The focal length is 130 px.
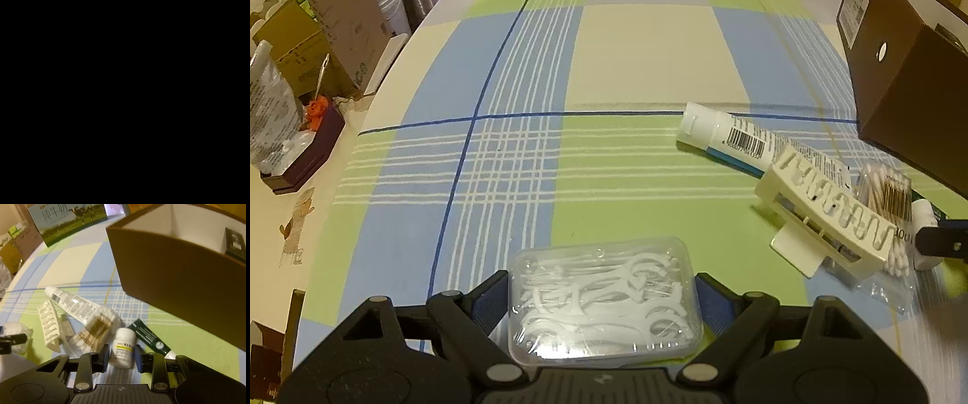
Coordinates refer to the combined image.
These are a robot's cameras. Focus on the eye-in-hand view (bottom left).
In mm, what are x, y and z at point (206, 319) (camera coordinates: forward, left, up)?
(146, -106, -18)

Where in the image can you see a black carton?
(235, 242)

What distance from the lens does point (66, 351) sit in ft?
0.595

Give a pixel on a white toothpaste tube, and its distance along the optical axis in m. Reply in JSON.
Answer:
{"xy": [71, 305], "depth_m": 0.220}

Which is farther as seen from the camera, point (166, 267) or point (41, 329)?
point (41, 329)

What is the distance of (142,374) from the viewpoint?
146 mm

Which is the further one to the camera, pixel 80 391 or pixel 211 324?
pixel 211 324

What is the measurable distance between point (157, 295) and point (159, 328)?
0.046m

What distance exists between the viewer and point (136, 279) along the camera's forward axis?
6.97 inches

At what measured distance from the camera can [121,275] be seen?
0.191 m

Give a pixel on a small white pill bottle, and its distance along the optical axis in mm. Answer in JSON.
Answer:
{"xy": [123, 347], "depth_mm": 148}

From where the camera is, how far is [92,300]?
0.233 meters

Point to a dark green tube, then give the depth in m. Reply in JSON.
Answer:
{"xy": [149, 337], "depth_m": 0.163}

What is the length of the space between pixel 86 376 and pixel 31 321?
0.803 feet

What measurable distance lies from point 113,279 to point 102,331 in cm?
12.0

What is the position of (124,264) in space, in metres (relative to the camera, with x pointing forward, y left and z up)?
(0.166, -0.002, 0.051)

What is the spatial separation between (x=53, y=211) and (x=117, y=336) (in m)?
0.483

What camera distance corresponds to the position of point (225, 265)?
0.082m

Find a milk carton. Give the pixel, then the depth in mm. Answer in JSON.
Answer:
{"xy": [68, 215], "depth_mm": 386}

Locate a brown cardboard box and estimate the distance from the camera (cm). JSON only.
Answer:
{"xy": [189, 277], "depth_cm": 11.9}

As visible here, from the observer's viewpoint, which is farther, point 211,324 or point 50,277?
point 50,277

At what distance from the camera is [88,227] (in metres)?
0.462

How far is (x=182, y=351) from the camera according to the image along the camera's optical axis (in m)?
0.154
